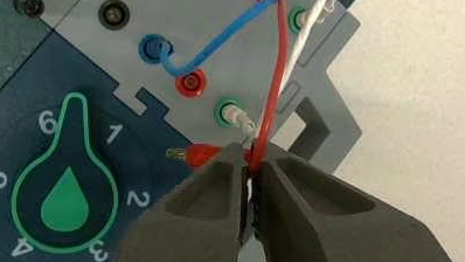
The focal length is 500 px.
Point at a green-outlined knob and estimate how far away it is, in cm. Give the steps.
Position in the image: (66, 188)
Endpoints: (37, 157), (117, 204)
Apparent span = √((117 − 37)² + (204 − 157)²) = 93 px
Actual span ≈ 3.7 cm
Distance from the camera = focal length × actual span ÷ apparent span = 500 × 3.7 ÷ 93 = 19.9 cm
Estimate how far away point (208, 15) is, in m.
0.231
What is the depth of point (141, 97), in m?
0.224
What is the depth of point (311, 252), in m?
0.082
